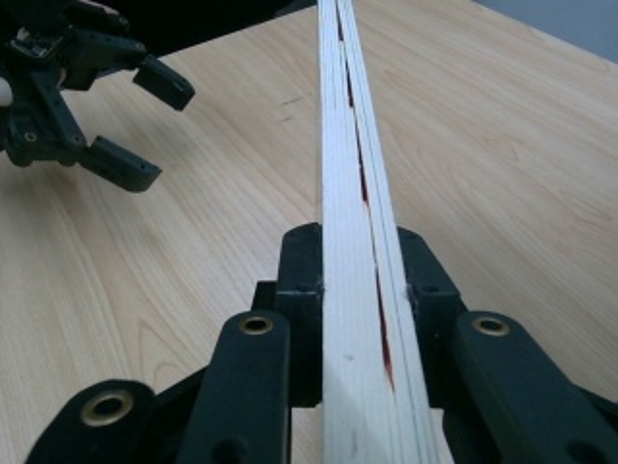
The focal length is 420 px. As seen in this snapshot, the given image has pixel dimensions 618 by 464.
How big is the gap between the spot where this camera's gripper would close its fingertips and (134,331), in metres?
0.172

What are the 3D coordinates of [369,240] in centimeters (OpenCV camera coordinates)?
(1.3, 0.2, 9.1)

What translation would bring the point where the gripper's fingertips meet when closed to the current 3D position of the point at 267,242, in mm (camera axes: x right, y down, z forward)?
(-37, 0, 161)

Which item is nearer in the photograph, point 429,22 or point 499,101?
point 499,101

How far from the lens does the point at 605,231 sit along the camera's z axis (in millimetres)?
269

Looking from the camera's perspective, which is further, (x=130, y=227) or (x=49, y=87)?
(x=130, y=227)

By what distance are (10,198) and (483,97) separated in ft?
1.275

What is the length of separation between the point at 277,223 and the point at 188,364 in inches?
4.18

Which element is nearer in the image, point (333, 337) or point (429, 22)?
point (333, 337)

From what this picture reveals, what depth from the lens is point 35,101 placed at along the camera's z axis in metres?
0.221

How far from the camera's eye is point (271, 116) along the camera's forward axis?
1.177 ft

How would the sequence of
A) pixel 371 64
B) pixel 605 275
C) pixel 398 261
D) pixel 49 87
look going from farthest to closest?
pixel 371 64
pixel 605 275
pixel 49 87
pixel 398 261

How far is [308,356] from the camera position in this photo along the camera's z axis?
8.1 cm

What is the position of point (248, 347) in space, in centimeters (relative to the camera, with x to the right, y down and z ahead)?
(-0.9, 1.8, 6.5)

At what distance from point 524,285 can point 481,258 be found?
0.029m

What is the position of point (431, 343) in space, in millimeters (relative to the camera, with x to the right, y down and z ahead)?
(23, 21, 80)

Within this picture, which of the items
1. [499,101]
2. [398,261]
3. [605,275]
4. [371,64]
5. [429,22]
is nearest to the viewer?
[398,261]

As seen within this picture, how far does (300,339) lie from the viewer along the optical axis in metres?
0.080

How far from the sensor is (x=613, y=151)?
12.47 inches

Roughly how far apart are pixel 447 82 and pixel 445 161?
11.0 centimetres

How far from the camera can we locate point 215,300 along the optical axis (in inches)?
9.75

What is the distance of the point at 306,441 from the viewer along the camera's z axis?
0.650 ft

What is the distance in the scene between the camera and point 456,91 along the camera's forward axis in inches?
14.66

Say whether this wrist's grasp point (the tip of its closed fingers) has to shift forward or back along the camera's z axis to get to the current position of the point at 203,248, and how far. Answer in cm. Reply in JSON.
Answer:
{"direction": "forward", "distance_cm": 16.0}

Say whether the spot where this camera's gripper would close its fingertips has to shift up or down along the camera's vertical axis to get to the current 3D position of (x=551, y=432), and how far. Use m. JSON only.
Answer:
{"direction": "down", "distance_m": 0.017}

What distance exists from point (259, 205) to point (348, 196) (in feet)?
0.644

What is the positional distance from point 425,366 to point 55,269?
261mm
